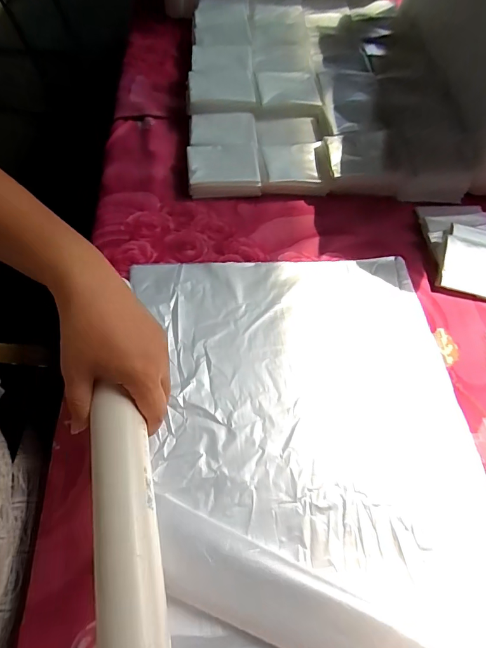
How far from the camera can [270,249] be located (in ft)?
1.406

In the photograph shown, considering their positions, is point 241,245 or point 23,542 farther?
point 241,245

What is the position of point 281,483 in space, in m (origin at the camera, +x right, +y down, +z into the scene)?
(0.031, 0.131, 0.312)

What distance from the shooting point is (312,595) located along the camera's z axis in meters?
0.259

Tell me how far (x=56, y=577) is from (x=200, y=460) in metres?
0.132

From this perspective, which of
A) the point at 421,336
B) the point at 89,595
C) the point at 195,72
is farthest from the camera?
the point at 195,72

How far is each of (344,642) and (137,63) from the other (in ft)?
2.357

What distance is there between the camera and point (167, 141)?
0.489 m

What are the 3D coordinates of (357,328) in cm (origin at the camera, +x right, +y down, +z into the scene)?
(11.7, 0.4, 39.6)

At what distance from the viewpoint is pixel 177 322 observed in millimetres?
372

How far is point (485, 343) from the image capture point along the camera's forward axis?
1.323 feet

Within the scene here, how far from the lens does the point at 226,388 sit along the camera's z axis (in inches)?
13.59

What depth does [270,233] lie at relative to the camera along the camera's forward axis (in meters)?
0.439

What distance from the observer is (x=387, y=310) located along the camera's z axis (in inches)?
16.23

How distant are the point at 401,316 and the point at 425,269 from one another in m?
0.073

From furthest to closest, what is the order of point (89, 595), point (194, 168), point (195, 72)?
point (195, 72) > point (194, 168) > point (89, 595)

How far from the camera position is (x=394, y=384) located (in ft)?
1.211

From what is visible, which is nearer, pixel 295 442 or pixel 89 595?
pixel 89 595

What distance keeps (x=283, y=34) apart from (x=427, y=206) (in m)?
0.324

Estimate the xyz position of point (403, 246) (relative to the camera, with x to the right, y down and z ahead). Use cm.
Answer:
(18.3, -9.0, 44.7)

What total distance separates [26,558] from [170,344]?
21.3 cm

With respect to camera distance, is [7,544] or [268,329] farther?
[268,329]

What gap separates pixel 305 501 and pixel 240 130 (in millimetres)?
426
